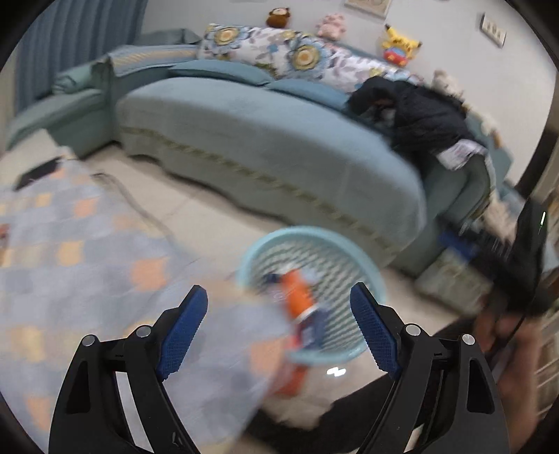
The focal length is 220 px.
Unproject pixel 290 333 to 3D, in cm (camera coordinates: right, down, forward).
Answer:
(1.2, 10.7, 20.8)

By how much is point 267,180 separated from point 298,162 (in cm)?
14.2

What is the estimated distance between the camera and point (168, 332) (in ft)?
0.23

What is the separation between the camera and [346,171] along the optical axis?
635mm

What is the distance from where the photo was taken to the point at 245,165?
2.484 ft

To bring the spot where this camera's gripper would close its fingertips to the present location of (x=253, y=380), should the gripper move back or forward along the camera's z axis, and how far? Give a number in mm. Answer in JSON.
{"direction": "forward", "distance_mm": 32}

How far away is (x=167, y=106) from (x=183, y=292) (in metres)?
0.85

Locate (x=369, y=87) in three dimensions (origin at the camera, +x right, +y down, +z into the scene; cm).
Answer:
(36.0, -57.4, 66.6)

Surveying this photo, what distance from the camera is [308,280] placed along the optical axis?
0.47 metres

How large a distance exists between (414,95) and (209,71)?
1011mm

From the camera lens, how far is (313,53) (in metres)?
0.86

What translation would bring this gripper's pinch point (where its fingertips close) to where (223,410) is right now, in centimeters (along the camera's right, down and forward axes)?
(-4.9, 12.2, 0.3)

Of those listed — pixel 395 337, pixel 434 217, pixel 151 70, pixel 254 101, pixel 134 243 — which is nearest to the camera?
pixel 395 337

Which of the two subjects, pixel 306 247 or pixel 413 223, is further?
pixel 413 223

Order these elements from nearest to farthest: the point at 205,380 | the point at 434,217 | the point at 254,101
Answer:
the point at 205,380 < the point at 434,217 < the point at 254,101

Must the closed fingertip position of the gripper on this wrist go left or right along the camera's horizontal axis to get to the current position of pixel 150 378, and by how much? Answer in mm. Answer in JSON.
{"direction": "left", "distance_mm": 40}

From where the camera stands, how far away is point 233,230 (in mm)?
819

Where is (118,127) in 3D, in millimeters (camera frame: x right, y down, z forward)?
(-927, -599, 872)

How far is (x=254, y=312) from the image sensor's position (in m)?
0.21

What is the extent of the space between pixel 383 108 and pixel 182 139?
0.87 meters

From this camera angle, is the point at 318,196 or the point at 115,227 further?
the point at 318,196

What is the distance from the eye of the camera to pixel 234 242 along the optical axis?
78.2 centimetres

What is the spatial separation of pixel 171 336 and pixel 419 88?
106.4cm

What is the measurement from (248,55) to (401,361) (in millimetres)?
1397

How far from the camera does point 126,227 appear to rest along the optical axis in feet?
0.78

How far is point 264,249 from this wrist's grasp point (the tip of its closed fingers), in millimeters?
253
